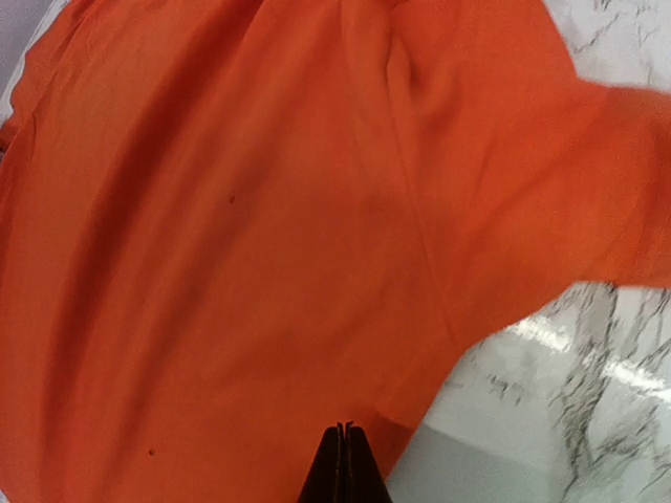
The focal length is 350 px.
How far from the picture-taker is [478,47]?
0.363 feet

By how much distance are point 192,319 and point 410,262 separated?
9.0cm

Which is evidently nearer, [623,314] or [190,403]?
[623,314]

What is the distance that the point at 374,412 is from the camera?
0.364 feet

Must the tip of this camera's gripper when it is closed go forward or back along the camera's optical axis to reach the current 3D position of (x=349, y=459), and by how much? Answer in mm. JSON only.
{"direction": "back", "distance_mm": 20}

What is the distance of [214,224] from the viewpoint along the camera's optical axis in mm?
135

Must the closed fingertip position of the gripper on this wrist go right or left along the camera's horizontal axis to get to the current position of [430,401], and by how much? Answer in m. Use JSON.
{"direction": "right", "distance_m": 0.028}

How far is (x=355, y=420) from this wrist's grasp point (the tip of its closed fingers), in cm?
2.0

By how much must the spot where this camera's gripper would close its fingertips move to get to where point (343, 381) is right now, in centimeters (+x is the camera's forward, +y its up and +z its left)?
(2.2, 1.1, 0.1)

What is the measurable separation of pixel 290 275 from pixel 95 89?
19.9 centimetres

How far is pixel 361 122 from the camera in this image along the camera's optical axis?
121 millimetres

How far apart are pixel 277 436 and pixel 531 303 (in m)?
0.101

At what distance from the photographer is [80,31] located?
0.203 meters

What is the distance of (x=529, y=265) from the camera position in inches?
3.95

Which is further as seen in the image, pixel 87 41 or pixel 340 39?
pixel 87 41

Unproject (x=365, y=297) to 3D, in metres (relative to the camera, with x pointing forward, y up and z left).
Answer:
(0.115, -0.013, -0.008)

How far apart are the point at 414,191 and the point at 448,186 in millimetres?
11

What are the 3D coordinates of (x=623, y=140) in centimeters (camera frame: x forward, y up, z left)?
(9.1, 4.1, -9.8)

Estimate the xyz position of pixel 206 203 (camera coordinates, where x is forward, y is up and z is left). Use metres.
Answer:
(0.138, 0.023, 0.056)

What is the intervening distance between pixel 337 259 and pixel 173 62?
5.43 inches

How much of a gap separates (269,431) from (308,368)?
31 mm

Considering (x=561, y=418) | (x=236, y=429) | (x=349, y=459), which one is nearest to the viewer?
(x=349, y=459)

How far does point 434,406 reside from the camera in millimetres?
107

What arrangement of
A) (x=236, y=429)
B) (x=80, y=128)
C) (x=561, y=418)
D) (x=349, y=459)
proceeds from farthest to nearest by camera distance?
(x=80, y=128), (x=236, y=429), (x=561, y=418), (x=349, y=459)

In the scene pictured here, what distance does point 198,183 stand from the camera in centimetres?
14.0

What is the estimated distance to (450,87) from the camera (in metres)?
0.113

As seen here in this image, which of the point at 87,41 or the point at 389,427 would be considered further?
the point at 87,41
